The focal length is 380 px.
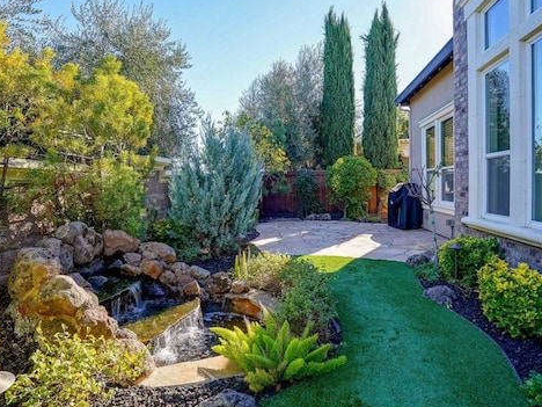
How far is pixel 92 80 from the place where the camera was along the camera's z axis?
20.6 feet

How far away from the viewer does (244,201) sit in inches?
290

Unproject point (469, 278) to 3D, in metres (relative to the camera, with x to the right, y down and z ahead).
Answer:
(2.55, 0.96, 4.95)

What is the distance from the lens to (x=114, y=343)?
126 inches

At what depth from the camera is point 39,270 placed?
408cm

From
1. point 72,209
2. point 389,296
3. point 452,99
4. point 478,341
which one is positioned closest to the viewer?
point 478,341

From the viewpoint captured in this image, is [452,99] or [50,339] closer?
[50,339]

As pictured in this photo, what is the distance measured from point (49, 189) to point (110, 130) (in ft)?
4.46

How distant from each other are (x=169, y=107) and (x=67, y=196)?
23.6ft

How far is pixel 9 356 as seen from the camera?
3.53 m

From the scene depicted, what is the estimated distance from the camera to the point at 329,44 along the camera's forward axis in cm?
1693

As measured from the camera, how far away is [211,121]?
7265 millimetres

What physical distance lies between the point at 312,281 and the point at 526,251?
2485 millimetres

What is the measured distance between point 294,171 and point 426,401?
13050 millimetres

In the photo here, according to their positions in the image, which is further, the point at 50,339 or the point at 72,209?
the point at 72,209

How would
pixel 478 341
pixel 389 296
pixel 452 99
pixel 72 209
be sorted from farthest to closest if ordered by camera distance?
pixel 452 99 → pixel 72 209 → pixel 389 296 → pixel 478 341

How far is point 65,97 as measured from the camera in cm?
599

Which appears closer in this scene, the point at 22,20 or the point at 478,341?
the point at 478,341

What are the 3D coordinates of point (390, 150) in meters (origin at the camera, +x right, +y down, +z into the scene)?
(5.32, -2.39, 16.85)

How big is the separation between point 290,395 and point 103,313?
2105mm

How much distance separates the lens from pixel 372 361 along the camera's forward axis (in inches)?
131

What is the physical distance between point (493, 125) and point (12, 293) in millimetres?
6342

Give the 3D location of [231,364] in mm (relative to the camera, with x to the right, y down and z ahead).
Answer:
(-359, 1424, 3413)
